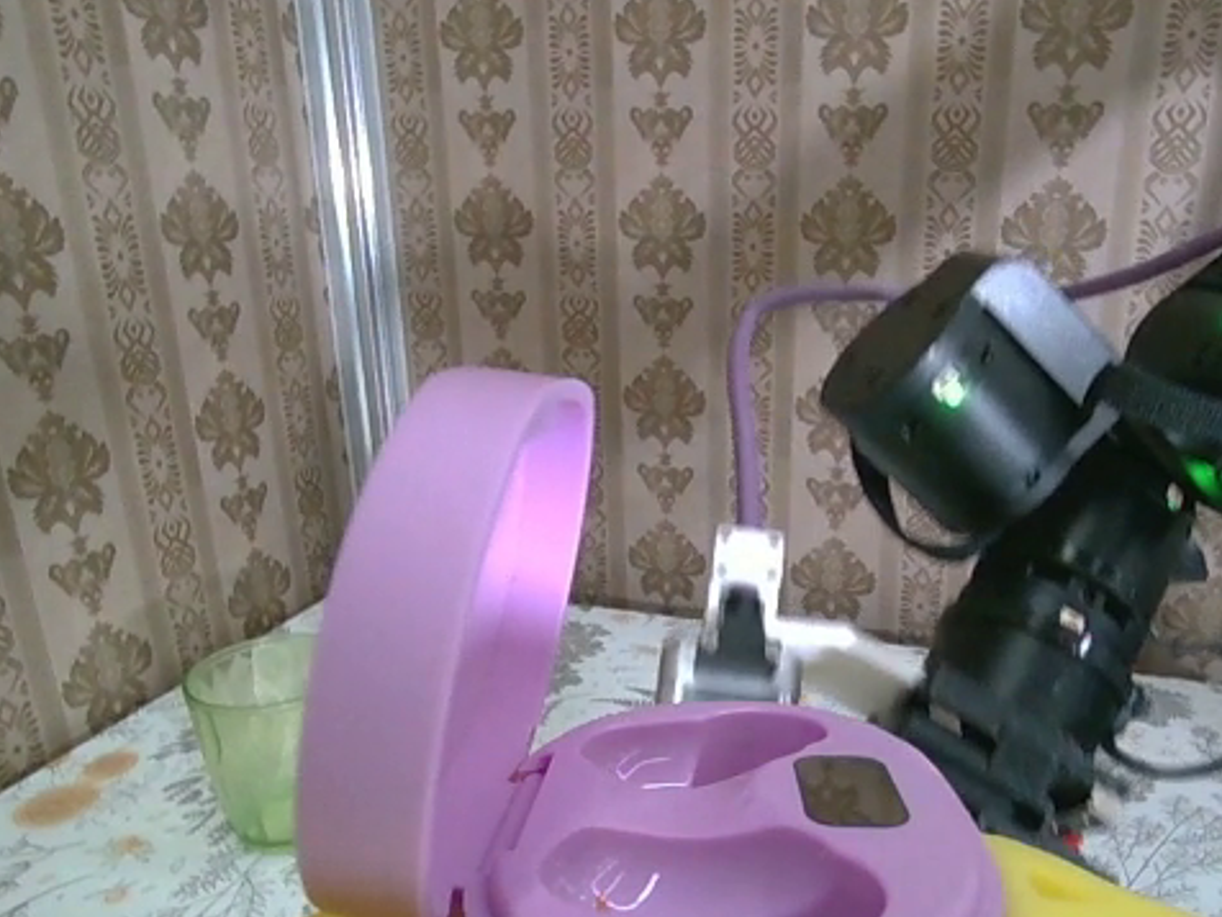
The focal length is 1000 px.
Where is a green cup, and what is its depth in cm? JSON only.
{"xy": [255, 769], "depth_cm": 48.1}
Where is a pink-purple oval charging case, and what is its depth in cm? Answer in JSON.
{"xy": [732, 908], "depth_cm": 7.5}
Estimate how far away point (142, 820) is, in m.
0.534
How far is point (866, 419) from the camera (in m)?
0.283
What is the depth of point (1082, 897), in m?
0.076
